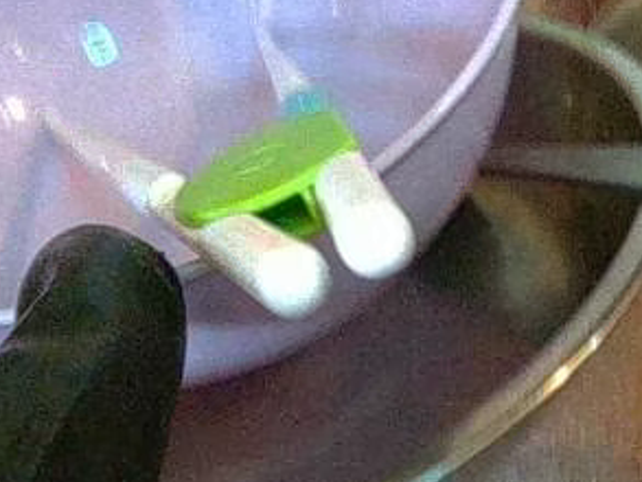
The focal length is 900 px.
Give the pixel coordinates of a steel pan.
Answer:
(555, 310)

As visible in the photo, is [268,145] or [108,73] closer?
[268,145]

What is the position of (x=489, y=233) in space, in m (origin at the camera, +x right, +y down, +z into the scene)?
(0.035, -0.001, 0.183)

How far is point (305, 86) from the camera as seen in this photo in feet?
0.595

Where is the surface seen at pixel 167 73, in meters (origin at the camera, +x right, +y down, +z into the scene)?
(-0.035, -0.038, 0.209)

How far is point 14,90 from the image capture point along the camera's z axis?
0.201 metres

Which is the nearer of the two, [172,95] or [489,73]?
[489,73]

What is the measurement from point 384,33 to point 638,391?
9.2 cm

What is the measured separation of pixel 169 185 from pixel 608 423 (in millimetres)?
80

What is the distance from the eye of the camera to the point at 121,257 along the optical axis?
0.099 metres

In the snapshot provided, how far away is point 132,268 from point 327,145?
0.031 metres

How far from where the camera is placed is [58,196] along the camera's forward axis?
0.626ft

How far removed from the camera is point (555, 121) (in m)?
0.183

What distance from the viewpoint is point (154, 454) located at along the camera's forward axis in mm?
91

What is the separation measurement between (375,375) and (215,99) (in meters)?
0.081

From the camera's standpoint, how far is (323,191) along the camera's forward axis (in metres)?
0.107

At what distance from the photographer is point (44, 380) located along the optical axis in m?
0.075

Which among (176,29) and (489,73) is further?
(176,29)
